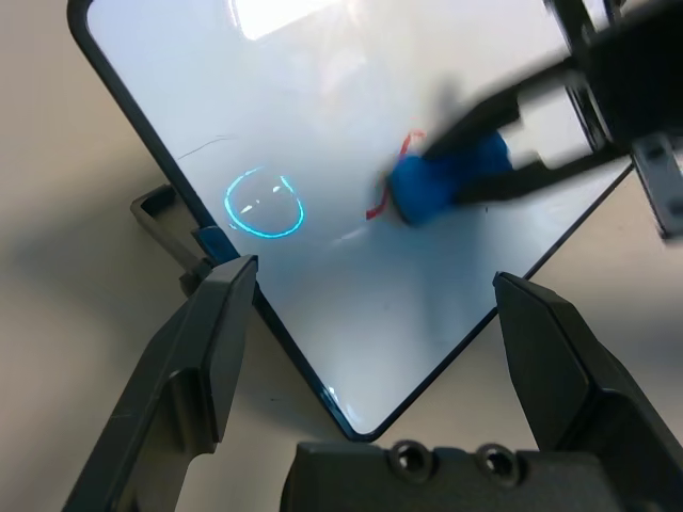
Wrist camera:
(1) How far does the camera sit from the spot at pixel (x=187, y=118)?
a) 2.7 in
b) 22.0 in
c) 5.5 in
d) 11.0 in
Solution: c
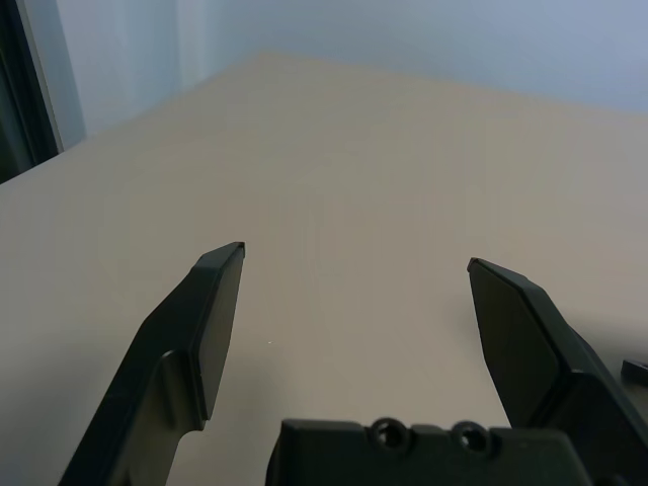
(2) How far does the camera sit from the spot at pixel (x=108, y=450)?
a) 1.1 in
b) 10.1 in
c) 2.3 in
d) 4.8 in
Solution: c
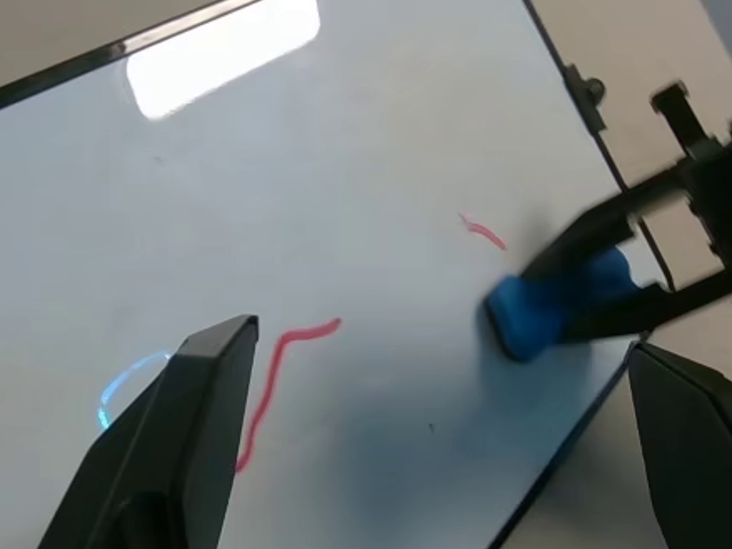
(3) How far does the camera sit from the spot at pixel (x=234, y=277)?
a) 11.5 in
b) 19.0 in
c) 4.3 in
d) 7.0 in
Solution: d
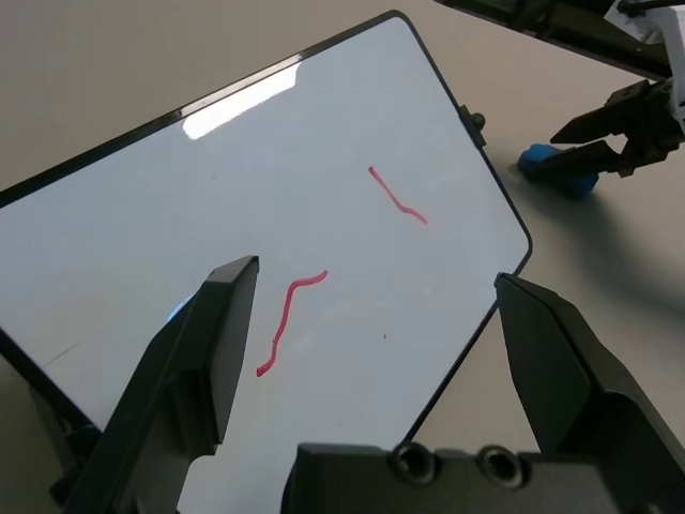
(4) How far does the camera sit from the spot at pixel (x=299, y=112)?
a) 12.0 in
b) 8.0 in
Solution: b
